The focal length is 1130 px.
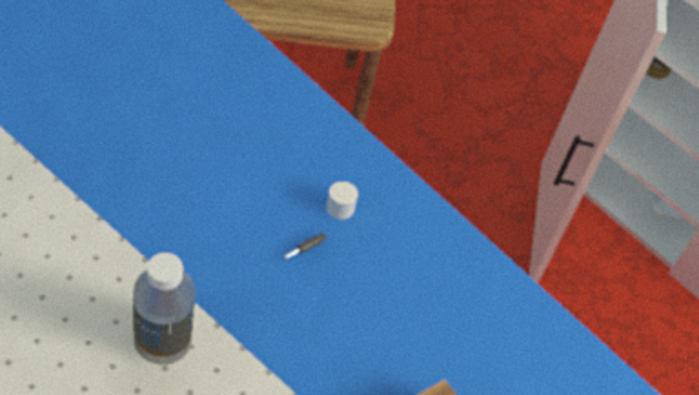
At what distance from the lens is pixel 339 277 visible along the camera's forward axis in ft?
3.713

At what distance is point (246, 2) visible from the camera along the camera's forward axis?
2042 millimetres

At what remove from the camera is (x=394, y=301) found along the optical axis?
112.4 centimetres

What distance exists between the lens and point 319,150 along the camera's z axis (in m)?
1.230

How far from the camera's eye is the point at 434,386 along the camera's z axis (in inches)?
40.65

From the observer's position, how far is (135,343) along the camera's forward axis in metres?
1.037
